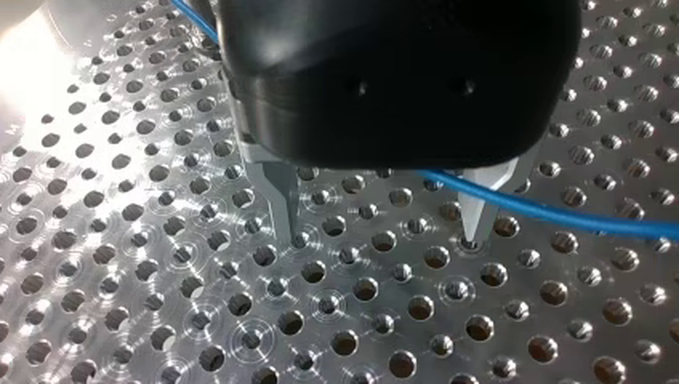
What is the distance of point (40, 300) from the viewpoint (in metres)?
0.183

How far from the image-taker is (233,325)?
6.74 inches

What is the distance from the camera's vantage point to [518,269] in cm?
17.1

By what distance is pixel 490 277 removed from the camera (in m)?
0.175

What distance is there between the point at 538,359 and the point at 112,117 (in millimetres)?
206

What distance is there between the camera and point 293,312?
0.172 metres

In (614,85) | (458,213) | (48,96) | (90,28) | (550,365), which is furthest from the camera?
(90,28)

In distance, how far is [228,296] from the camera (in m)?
0.177

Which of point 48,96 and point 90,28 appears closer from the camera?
point 48,96

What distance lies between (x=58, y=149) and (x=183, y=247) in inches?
3.34

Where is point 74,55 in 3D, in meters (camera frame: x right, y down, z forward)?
(-0.140, -0.079, 0.253)

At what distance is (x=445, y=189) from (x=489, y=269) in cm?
3.6

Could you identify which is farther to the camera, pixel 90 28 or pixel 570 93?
pixel 90 28

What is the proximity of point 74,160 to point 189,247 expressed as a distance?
0.075 metres

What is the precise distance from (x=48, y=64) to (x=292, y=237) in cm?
17.2

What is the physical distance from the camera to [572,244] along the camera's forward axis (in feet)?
0.575

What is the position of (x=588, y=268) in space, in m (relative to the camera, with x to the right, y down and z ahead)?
(0.084, 0.021, 0.169)

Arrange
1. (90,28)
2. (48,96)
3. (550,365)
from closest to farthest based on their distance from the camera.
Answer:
1. (550,365)
2. (48,96)
3. (90,28)

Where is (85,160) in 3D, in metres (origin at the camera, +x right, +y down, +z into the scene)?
(-0.115, -0.020, 0.216)

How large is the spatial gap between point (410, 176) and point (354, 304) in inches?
2.26

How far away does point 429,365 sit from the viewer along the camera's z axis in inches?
6.21

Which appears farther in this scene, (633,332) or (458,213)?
(458,213)

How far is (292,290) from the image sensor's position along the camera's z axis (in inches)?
6.92
